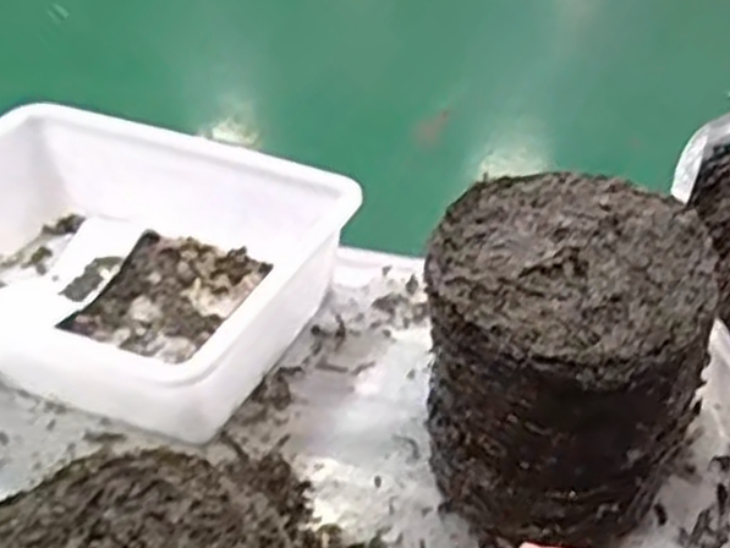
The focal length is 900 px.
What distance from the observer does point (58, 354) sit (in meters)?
0.751

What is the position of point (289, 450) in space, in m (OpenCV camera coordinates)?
(-0.058, 0.147, 0.765)

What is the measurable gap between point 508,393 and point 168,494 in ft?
0.737

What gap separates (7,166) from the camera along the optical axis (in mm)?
990

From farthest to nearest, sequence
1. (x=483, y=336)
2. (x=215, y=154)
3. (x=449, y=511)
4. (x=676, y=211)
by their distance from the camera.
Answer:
(x=215, y=154), (x=449, y=511), (x=676, y=211), (x=483, y=336)

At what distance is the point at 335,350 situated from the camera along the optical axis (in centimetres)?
85.0

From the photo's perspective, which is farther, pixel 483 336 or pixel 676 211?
pixel 676 211

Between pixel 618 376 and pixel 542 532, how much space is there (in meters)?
0.170

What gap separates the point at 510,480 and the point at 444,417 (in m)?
0.073

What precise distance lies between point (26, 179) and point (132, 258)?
0.148m

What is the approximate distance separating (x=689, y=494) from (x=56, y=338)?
0.508m

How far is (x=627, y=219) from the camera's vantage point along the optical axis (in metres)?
0.642

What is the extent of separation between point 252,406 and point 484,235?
273 mm

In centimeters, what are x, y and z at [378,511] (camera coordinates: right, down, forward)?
(1.2, 18.9, 71.6)

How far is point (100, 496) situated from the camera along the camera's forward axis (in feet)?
1.987

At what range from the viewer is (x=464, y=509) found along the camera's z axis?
705mm

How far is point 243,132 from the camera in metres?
2.746

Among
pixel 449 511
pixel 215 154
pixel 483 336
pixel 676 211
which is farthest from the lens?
pixel 215 154

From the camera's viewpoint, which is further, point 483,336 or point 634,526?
point 634,526

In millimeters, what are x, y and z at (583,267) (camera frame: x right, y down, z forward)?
(153, -5, 616)

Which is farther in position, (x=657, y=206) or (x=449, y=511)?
(x=449, y=511)

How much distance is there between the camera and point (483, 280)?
61.7 centimetres

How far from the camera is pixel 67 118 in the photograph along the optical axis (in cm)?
98.4
